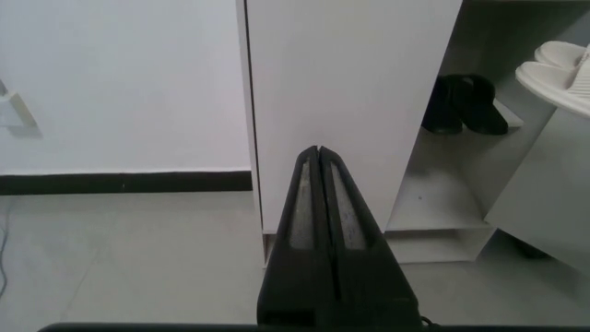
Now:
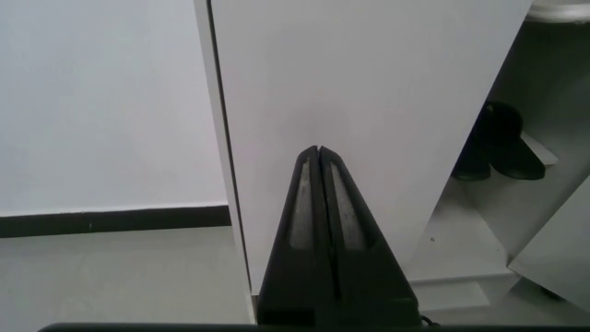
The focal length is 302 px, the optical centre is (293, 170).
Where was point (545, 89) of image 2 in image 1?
[513, 65]
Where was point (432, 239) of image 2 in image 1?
[420, 197]
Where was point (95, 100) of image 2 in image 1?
[138, 71]
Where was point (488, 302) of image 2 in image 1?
[468, 256]
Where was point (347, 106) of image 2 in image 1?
[343, 56]
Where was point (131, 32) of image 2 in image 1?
[173, 14]
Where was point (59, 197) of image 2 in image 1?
[100, 159]
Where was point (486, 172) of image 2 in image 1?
[458, 127]
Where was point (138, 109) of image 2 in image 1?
[173, 80]
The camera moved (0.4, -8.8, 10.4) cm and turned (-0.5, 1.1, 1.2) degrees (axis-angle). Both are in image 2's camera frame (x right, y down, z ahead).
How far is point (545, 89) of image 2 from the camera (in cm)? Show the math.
In image 1: (513, 65)
Lens distortion: small
With the camera's turn undone = (513, 65) rotated by (0.5, -1.1, -1.2) degrees = (503, 59)
Parallax in x = 503 - 545 = -42 px
Pixels from centre = 503 - 293 = 210 px
Depth = (focal length * move right - pixels from centre * move ahead) / parallax = (302 * 0.4 - 210 * 10.4) / (-42) = (120.8 - 2184) / (-42) = -2063.2 / (-42) = 49.1 cm
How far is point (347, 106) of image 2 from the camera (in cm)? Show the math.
In image 1: (343, 56)
Lens distortion: small
With the camera's turn undone = (343, 56) rotated by (0.5, -1.1, -1.2) degrees = (335, 52)
Parallax in y = 52 - 106 = -54 px
Pixels from centre = 52 - 170 = -118 px
Depth = (focal length * move down - pixels from centre * move ahead) / parallax = (302 * (-8.8) - (-118) * 10.4) / (-54) = (-2657.6 - (-1227.2)) / (-54) = -1430.4 / (-54) = 26.5 cm
